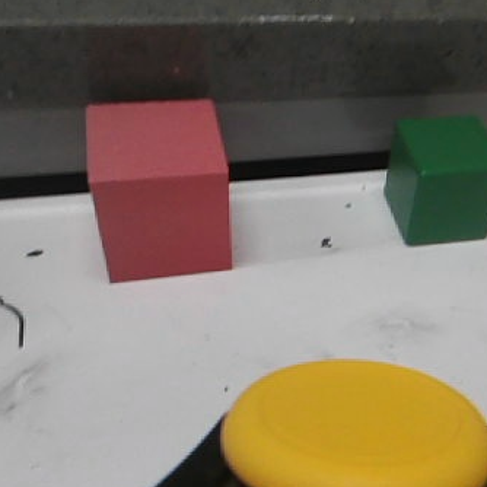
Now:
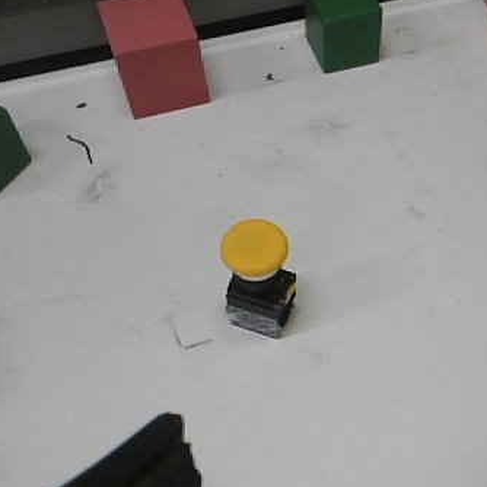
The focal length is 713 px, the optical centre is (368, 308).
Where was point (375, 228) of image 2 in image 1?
out of view
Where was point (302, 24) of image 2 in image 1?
[382, 175]
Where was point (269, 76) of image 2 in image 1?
[325, 241]
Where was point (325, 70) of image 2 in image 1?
[408, 242]
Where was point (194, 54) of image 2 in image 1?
[217, 198]
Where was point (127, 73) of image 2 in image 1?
[108, 213]
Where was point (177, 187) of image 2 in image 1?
[151, 402]
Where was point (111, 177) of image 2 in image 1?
[45, 374]
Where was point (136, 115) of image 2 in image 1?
[113, 278]
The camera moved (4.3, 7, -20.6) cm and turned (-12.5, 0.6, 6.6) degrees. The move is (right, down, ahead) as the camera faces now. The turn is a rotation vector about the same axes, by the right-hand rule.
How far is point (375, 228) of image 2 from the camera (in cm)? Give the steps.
Same point in image 1: out of view, so can't triangulate
Estimated depth ~ 50.0 cm
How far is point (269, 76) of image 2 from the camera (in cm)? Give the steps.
Same point in image 1: (325, 241)
Lens distortion: small
Corrected for the turn = (325, 241) rotated by (12.5, -0.6, -6.6) degrees = (298, 85)
Disparity in x = 298 - 269 = 29 px
Pixels from centre = 298 - 368 = -70 px
Depth = (focal length * move right - pixels from centre * move ahead) / disparity = (713 * 4.3 - (-70) * (-20.6)) / 29 = (3065.9 - 1442) / 29 = 1623.9 / 29 = 56.0 cm
